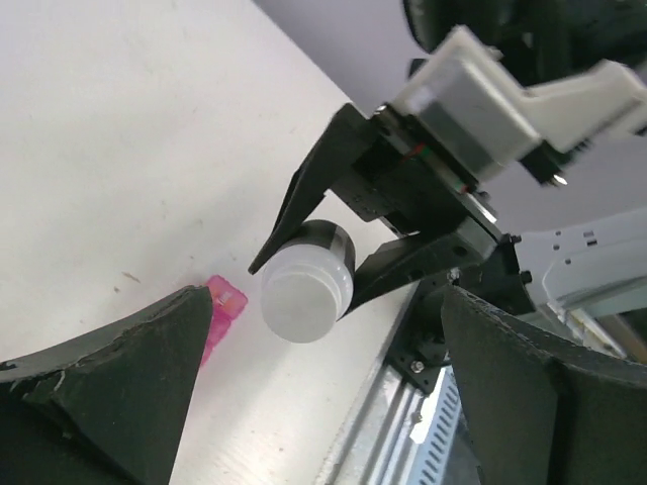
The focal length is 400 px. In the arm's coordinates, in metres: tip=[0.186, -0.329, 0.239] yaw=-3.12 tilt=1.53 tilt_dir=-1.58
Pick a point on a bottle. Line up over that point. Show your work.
Bottle: pixel (306, 283)
Where the gripper would land: (169, 415)
Error right in the picture: about 0.011 m
Error up in the picture: about 0.026 m
Picture right, in the arm's axes = (cos(yaw), sin(yaw)) = (cos(-3.12), sin(-3.12)) = (-1.000, -0.022)
Picture up, in the arm's axes = (-sin(yaw), cos(yaw)) = (0.022, -1.000)
Move = error right * picture right + error up * picture up = 0.011 * (-1.000, -0.022) + 0.026 * (0.022, -1.000) = (-0.010, -0.026) m
New position = tip + move = (0.186, -0.329) + (-0.010, -0.026) = (0.176, -0.355) m
Distance to move = sqrt((-0.010)^2 + (-0.026)^2) = 0.028 m
Lined up to begin with (within 0.02 m)? 0.028 >= 0.02, so no
